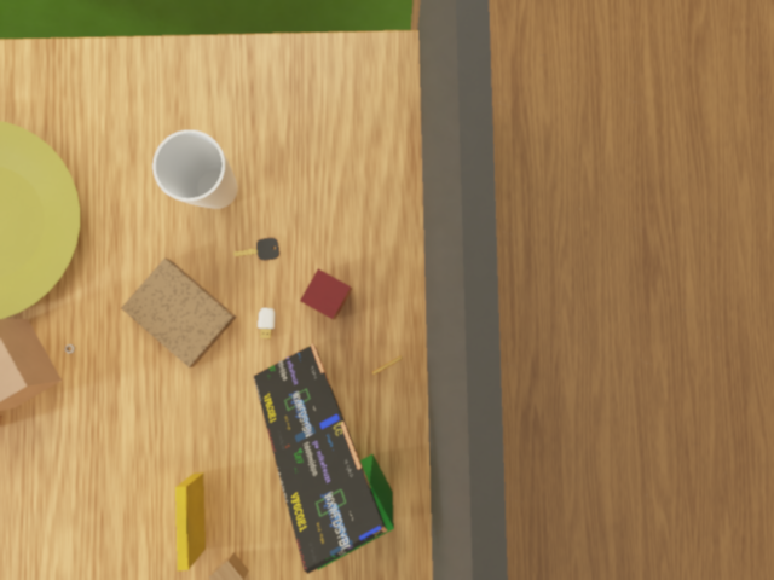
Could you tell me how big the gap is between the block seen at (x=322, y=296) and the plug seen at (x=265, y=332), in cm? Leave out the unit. 4
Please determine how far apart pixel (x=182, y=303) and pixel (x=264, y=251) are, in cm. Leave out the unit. 11
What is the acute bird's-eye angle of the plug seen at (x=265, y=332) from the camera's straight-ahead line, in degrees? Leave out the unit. 4
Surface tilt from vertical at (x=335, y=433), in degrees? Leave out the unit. 45
